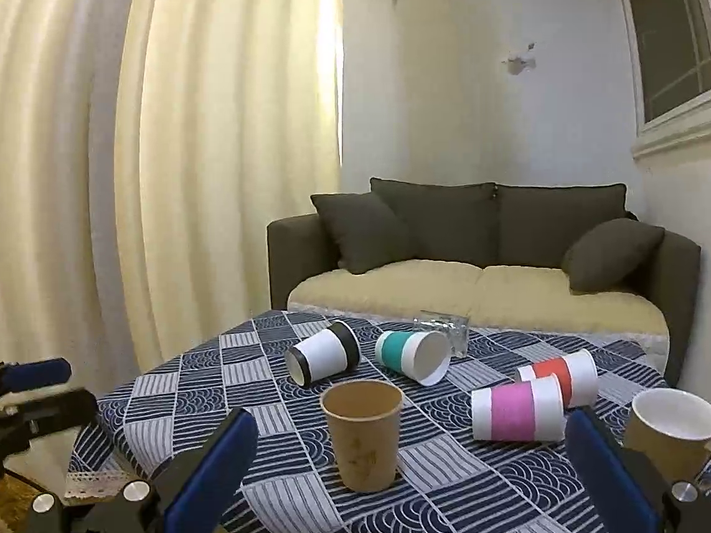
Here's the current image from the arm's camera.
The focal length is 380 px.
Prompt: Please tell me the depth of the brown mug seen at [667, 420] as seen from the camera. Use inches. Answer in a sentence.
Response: From the viewpoint of this photo, the brown mug seen at [667, 420] is 13 in away.

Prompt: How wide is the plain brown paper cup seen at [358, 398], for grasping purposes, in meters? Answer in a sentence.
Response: In reality, the plain brown paper cup seen at [358, 398] is 0.06 m wide.

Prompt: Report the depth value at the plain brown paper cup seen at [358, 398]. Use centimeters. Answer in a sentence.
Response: The distance between the lens and the plain brown paper cup seen at [358, 398] is 34 cm.

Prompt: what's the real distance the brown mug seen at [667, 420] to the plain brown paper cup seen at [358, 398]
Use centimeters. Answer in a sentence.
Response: Measured in 3D, the distance from the brown mug seen at [667, 420] to the plain brown paper cup seen at [358, 398] is 32 cm.

